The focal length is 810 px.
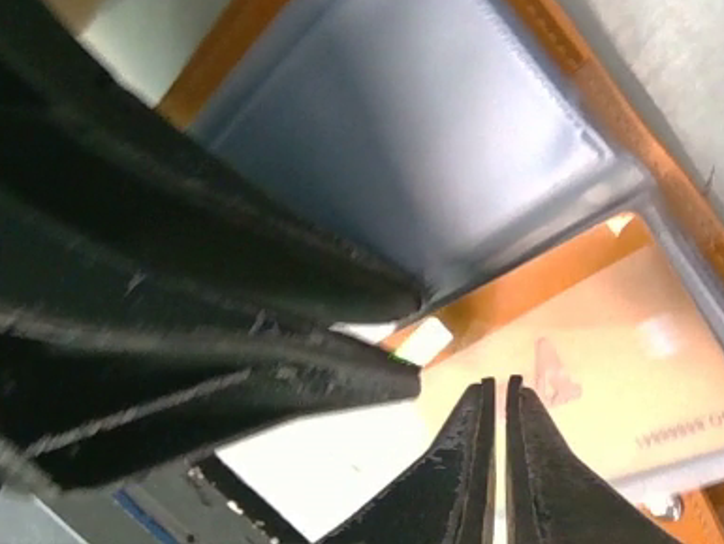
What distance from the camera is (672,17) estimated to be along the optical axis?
138 millimetres

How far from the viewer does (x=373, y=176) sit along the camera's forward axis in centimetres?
18.1

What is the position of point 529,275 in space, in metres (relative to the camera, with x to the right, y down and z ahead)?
(0.036, 0.001, 0.169)

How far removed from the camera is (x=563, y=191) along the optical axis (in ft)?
0.516

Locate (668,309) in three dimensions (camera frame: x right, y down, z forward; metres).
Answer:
(0.061, 0.007, 0.154)

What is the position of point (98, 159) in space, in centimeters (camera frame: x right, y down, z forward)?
(-4.7, -2.0, 15.9)

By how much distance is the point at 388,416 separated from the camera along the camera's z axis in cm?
23.9

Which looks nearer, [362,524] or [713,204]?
[362,524]

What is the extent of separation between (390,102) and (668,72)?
56 millimetres

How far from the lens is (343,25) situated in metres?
0.166

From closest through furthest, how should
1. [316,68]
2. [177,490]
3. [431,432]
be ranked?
[316,68]
[431,432]
[177,490]

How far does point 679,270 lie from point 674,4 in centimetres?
4.9

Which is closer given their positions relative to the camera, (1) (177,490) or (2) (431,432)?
(2) (431,432)

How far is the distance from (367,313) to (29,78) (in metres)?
0.083

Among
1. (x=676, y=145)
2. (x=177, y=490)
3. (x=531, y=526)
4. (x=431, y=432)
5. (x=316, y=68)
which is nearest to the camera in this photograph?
(x=531, y=526)

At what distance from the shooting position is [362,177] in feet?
0.600

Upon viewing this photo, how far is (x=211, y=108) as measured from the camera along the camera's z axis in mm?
193

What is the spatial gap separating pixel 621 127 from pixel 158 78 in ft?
0.406

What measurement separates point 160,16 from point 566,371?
0.129 metres

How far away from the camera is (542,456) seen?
101 millimetres

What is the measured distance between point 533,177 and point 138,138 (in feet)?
0.249

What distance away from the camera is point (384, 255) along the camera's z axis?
0.191 metres

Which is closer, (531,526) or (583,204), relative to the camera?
(531,526)
